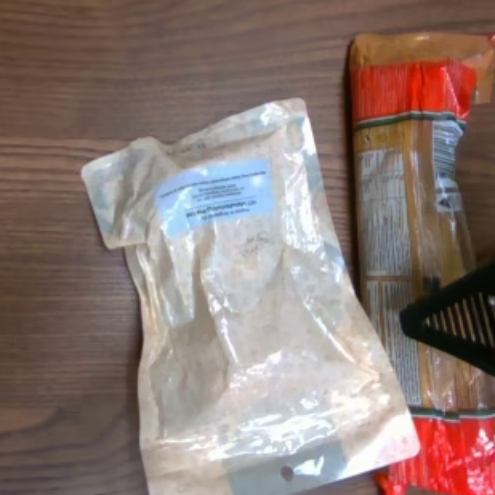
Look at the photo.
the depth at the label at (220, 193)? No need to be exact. 12 inches.
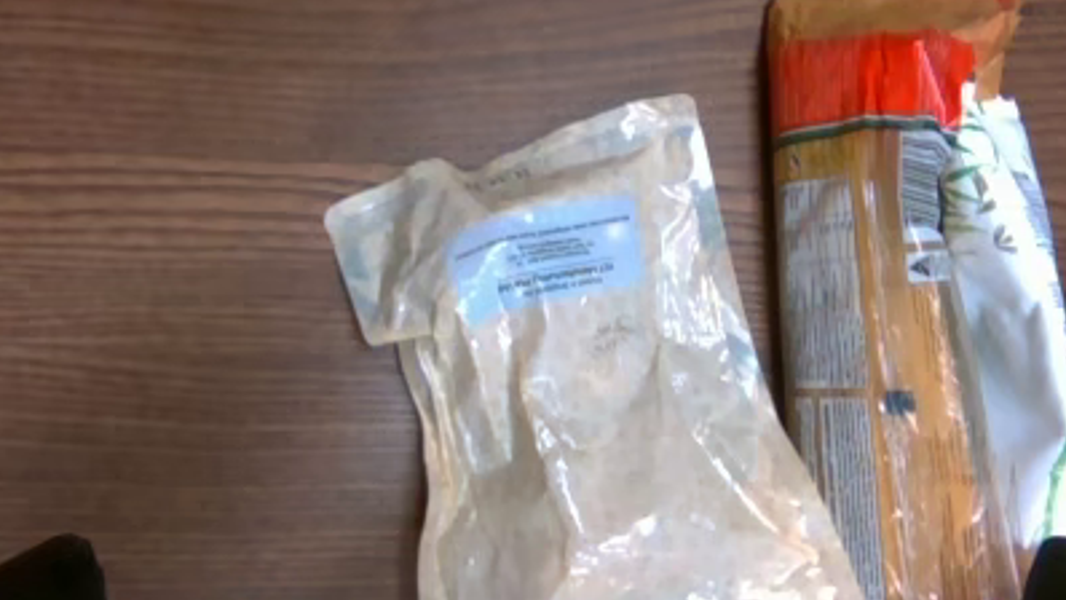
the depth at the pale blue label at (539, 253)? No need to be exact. 12 inches.
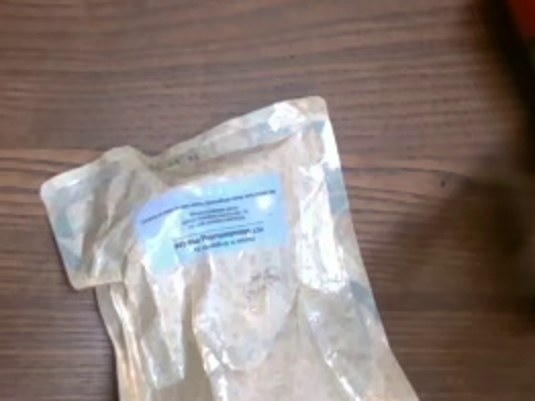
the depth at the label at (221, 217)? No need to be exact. 12 inches.
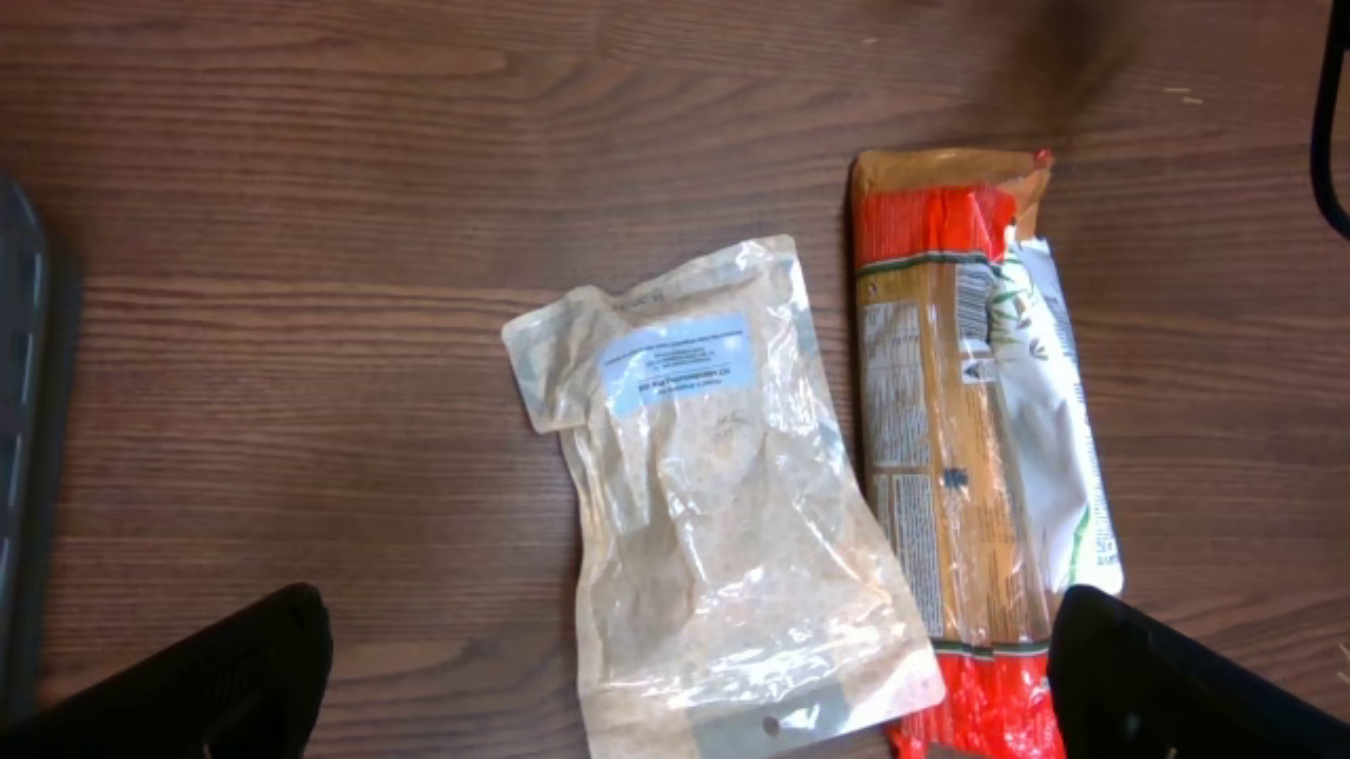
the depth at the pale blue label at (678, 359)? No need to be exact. 12 inches.
